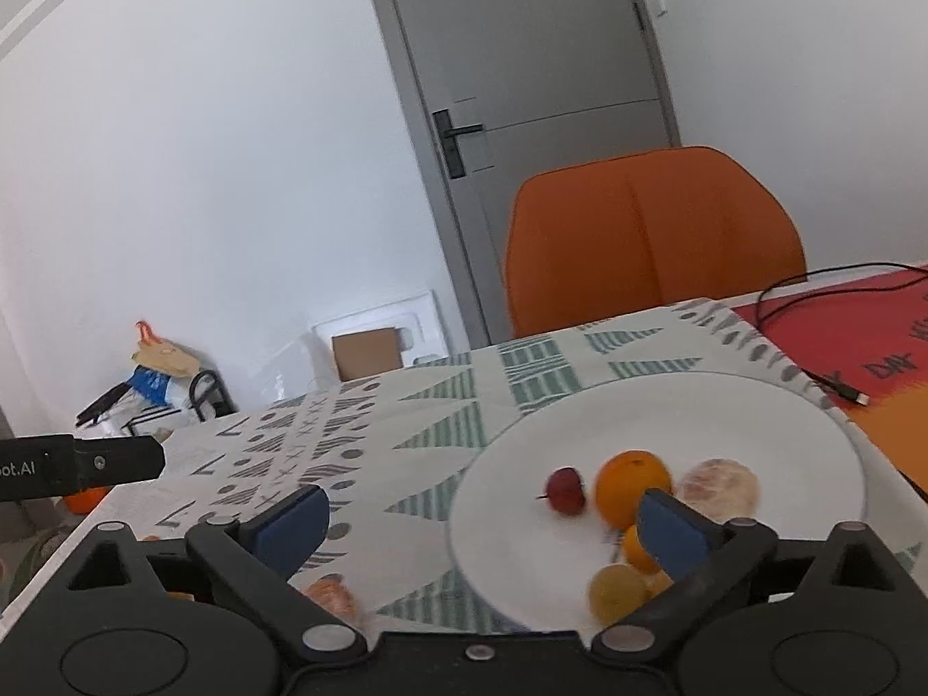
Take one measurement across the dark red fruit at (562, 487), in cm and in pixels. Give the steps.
Real size ≈ 2.6 cm
Edges: (559, 469), (568, 515)
Size in pixels = √((568 − 559)² + (515 − 469)²) = 47 px
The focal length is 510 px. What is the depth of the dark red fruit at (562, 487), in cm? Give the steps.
Depth = focal length × real size ÷ size in pixels = 510 × 2.6 ÷ 47 = 28.2 cm
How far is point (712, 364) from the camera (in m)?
0.384
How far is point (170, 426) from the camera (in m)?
1.743
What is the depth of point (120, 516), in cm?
40.2
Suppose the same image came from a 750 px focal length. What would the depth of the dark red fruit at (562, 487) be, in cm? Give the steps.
Depth = focal length × real size ÷ size in pixels = 750 × 2.6 ÷ 47 = 41.5 cm
